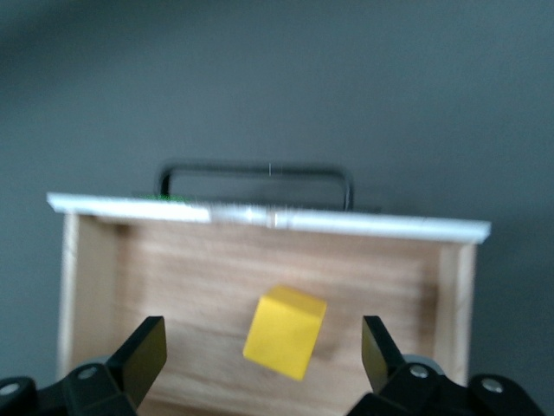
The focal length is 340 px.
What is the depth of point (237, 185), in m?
0.410
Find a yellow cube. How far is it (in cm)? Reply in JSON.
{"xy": [287, 321], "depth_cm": 23.1}
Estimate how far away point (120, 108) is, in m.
0.431
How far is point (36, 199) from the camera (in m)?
0.468
